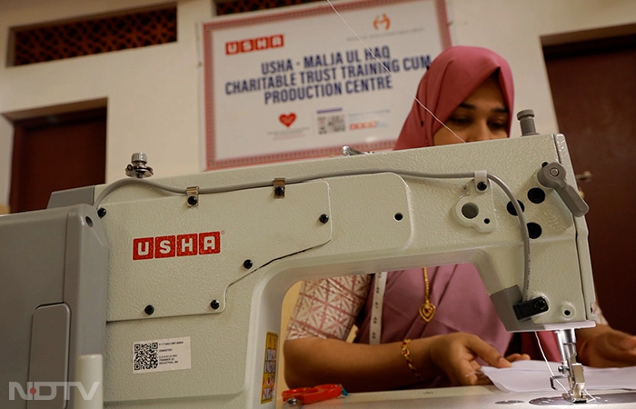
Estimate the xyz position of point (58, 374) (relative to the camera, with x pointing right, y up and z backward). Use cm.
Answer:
(-33, -22, -64)

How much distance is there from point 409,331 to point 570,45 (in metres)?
1.73

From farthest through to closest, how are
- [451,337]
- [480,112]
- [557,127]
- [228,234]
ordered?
[557,127] → [480,112] → [451,337] → [228,234]

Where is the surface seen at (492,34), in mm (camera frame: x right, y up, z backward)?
(748, 724, -2160)

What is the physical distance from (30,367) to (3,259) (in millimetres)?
157

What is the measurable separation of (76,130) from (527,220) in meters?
2.45

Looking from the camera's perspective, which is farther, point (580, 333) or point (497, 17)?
point (497, 17)

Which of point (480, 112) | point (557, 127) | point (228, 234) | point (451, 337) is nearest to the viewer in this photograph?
point (228, 234)

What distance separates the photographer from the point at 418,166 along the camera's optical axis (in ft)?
2.37

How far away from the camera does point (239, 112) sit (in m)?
2.25

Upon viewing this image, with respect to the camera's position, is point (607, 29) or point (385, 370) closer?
point (385, 370)

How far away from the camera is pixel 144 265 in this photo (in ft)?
2.40

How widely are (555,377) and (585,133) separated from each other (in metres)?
1.73

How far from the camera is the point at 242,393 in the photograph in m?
0.67

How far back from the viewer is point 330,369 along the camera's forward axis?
41.8 inches

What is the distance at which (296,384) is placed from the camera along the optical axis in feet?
3.69

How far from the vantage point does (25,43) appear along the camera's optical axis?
8.64 ft

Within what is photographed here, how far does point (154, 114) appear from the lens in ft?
7.60

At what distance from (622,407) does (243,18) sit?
7.31ft

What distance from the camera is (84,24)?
2.61 m

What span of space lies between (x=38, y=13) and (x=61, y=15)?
126mm

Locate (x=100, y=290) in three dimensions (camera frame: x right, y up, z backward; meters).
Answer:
(-0.30, -0.12, -0.71)

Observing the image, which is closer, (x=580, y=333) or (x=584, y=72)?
(x=580, y=333)
